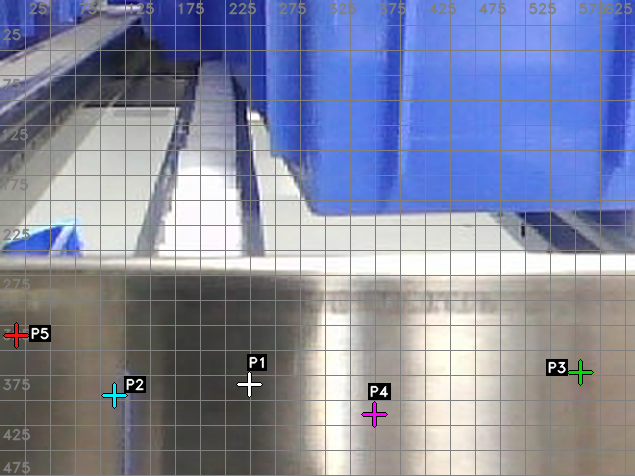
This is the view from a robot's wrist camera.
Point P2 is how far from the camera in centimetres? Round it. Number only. 20
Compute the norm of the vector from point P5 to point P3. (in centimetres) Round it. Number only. 10
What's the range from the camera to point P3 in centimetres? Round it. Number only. 20
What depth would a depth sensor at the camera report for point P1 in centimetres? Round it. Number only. 19
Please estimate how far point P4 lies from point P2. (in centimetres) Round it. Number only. 5
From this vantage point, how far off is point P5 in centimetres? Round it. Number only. 19
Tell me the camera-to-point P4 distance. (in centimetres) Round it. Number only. 20
